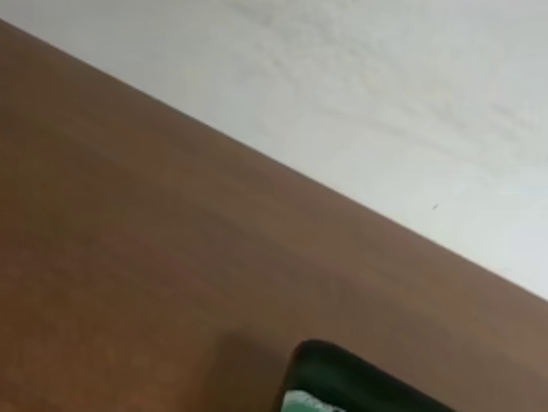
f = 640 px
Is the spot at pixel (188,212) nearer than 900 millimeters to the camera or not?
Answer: Yes.
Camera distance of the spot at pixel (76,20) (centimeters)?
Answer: Close to 62.3 centimeters.
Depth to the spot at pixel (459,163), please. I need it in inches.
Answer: Approximately 24.4 inches.
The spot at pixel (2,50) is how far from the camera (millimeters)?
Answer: It's about 570 millimeters away.
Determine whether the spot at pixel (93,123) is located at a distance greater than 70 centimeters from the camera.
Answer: No.
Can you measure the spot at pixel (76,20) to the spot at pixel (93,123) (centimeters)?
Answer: It's about 14.9 centimeters.
